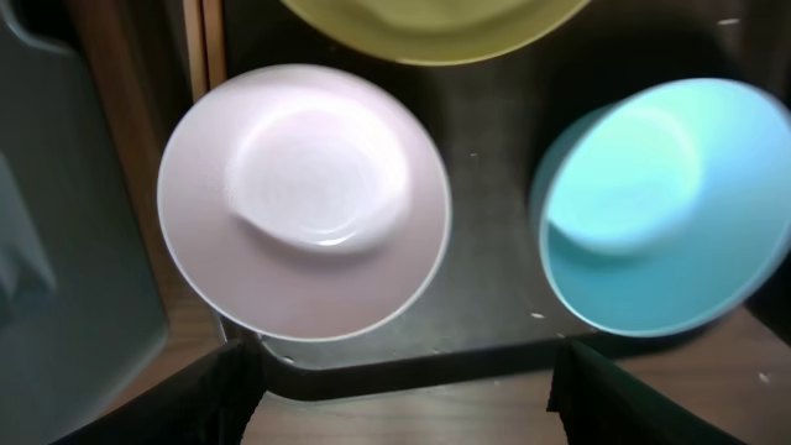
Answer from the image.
- If the image were rotated a full 360 degrees, which side would the light blue bowl at pixel x=660, y=198 be on, left or right?
[A] right
[B] left
- [A] right
- If you stood beside the camera facing the same way as the lens, which side is the light blue bowl at pixel x=660, y=198 on, left or right?
[A] right
[B] left
- [A] right
